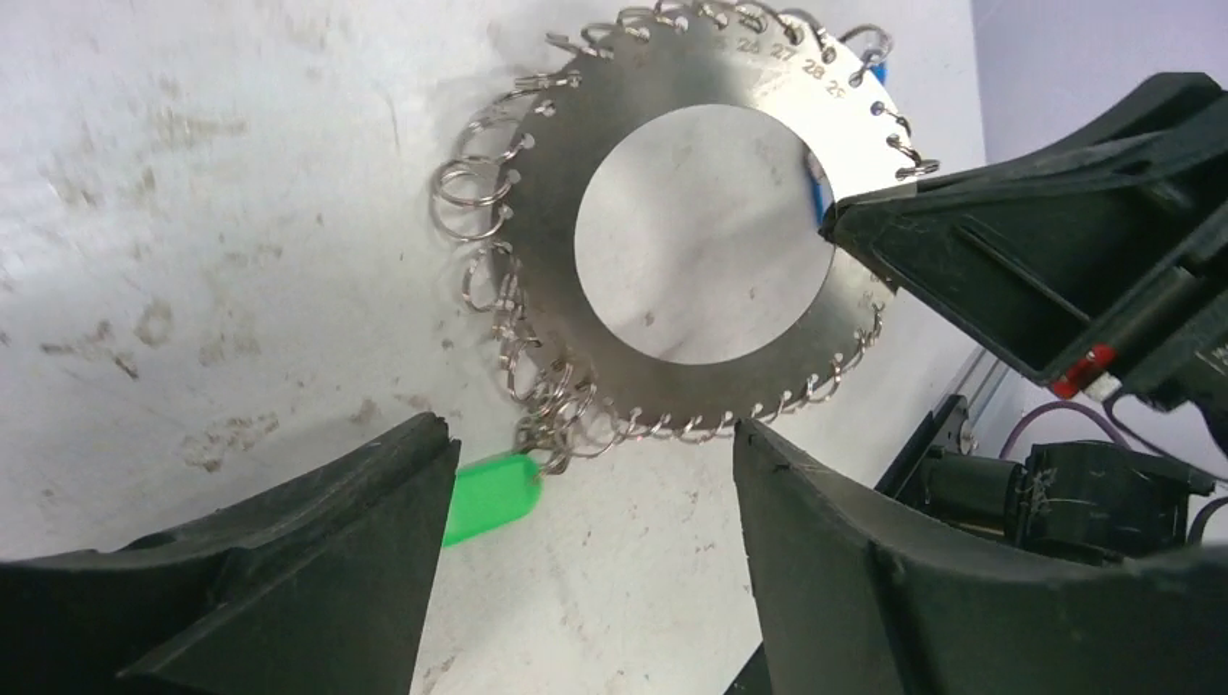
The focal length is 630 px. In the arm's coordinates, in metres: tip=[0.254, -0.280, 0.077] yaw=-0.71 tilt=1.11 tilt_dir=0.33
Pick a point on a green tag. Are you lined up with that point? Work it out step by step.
Green tag: pixel (497, 491)
Where the gripper would land if lowered vertically: (444, 408)
Gap right in the picture ≈ 0.017 m
Gap up in the picture ≈ -0.028 m
Picture right, in the arm's axes = (cos(yaw), sin(yaw)) = (cos(-0.71), sin(-0.71)) = (0.758, -0.652)
Picture up, in the arm's axes = (-sin(yaw), cos(yaw)) = (0.652, 0.758)
Move = gap right × picture right + gap up × picture up = 0.017 × (0.758, -0.652) + (-0.028) × (0.652, 0.758) = (-0.005, -0.032) m
New position = tip + move = (0.254, -0.280) + (-0.005, -0.032) = (0.249, -0.312) m
Length of the move = √((-0.005)² + (-0.032)²) = 0.032 m
Lined up (within 0.02 m)? 0.032 ≥ 0.02, so no
